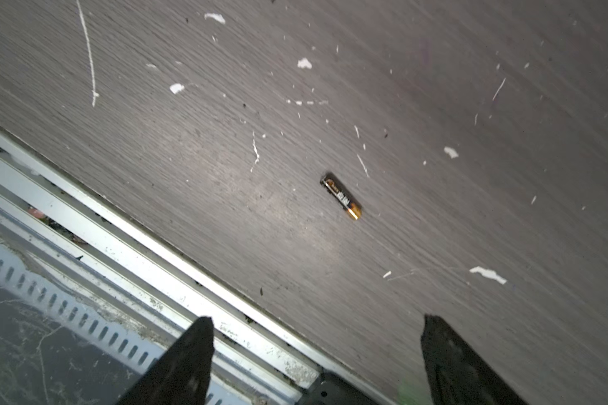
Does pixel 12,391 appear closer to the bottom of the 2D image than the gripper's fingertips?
yes
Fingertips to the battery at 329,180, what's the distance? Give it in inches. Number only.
6
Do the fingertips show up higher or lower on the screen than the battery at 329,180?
lower
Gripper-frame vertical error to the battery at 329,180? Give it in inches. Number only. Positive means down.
1
